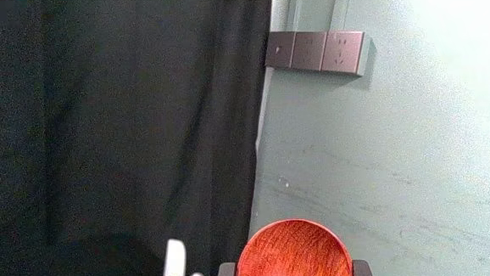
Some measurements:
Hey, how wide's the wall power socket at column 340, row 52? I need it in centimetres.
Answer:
About 8.5 cm across.
